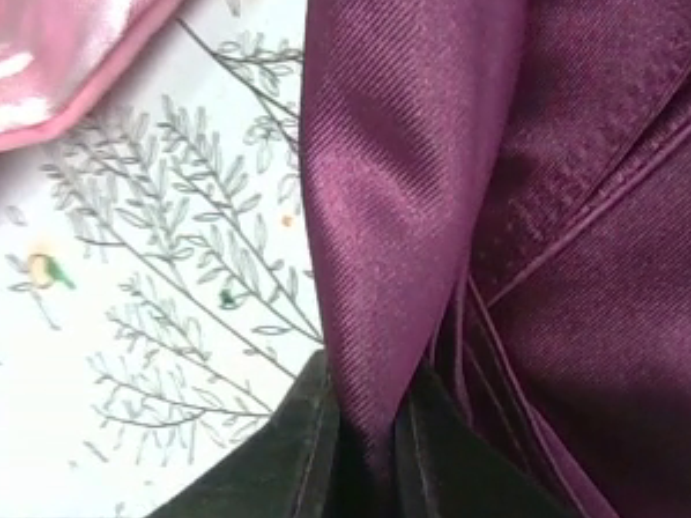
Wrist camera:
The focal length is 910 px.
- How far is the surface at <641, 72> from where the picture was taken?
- 4.9 inches.
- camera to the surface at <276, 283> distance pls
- 6.7 inches.
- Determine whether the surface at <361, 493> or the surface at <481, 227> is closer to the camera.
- The surface at <361, 493>.
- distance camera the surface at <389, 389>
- 4.3 inches.
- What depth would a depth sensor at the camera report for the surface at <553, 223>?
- 5.2 inches.
